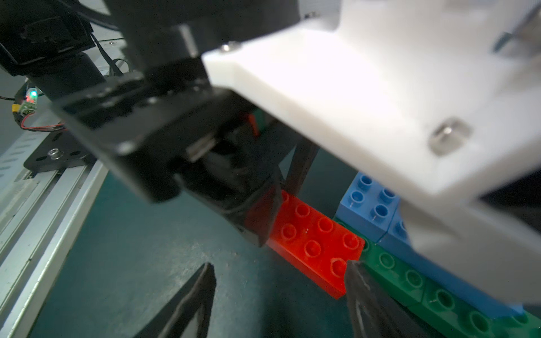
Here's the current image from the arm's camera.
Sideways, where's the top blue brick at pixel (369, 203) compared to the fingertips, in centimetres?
6.7 right
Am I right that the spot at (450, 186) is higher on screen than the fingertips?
yes
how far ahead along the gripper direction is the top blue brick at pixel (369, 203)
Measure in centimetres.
5.3
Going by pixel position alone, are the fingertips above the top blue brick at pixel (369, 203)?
no
